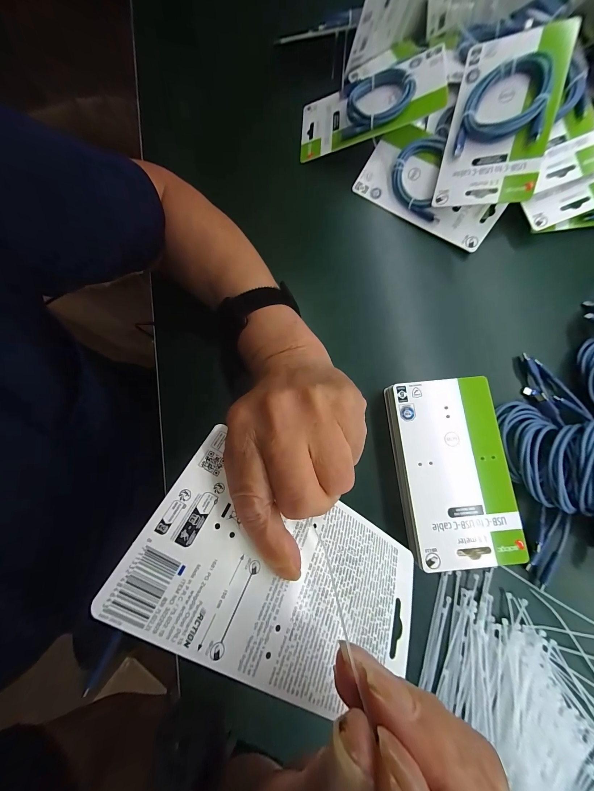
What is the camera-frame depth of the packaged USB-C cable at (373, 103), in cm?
35.8
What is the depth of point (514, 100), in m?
0.30
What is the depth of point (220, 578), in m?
0.15
